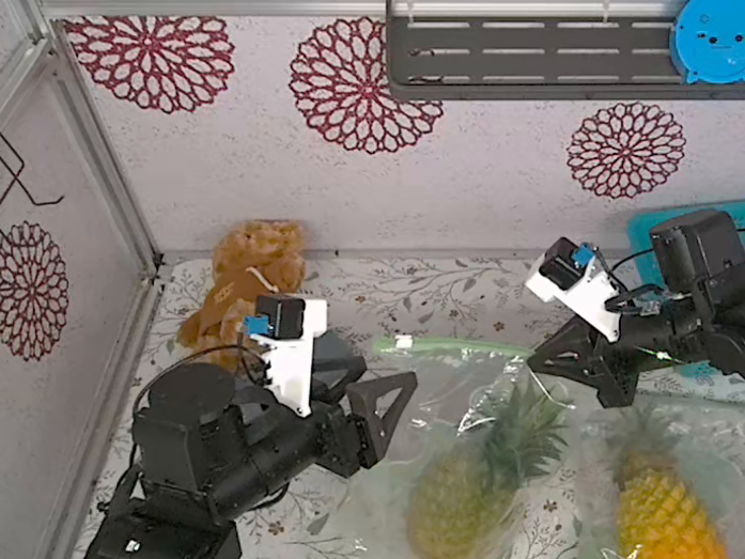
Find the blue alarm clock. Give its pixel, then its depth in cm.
(720, 29), 90.2 cm
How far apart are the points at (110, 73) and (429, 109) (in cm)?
41.6
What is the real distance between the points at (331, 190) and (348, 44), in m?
0.244
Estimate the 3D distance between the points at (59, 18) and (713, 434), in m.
0.961
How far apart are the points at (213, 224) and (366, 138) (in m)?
0.295
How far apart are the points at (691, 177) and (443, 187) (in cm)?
37.0
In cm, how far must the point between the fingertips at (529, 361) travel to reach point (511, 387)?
3.1
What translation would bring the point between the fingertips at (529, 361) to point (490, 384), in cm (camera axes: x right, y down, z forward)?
-3.8, 2.0, -1.4
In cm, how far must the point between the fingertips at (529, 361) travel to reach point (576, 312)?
10.5
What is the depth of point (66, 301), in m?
1.062
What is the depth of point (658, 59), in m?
0.951
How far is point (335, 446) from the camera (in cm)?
61.3
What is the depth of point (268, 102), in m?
1.077
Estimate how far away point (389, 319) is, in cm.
116.5
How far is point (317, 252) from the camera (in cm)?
128.0
